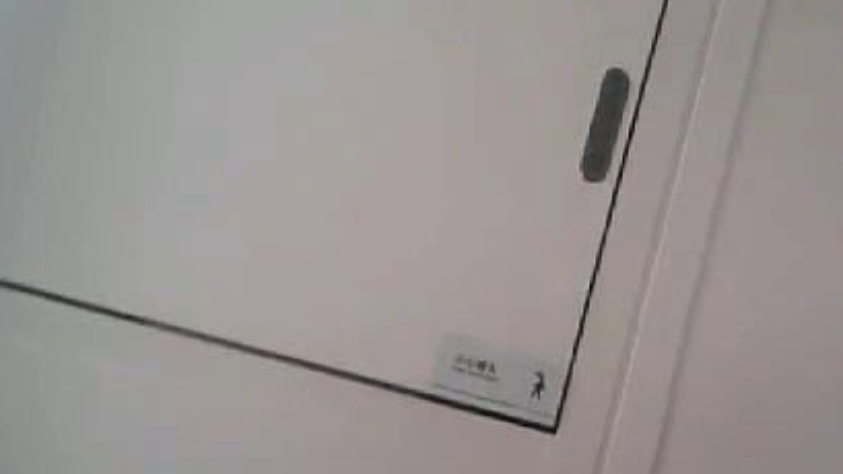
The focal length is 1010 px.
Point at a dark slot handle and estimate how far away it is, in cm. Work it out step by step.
Pixel: (602, 124)
Endpoints: (590, 182), (620, 69)
Size in pixels = √((620 − 590)² + (182 − 69)²) = 117 px
True size ≈ 13.0 cm
Distance = focal length × true size ÷ size in pixels = 1010 × 13.0 ÷ 117 = 112.2 cm
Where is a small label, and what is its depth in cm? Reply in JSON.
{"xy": [495, 374], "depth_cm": 104.8}
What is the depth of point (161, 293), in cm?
101.5
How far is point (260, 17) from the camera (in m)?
1.055
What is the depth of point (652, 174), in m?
1.096
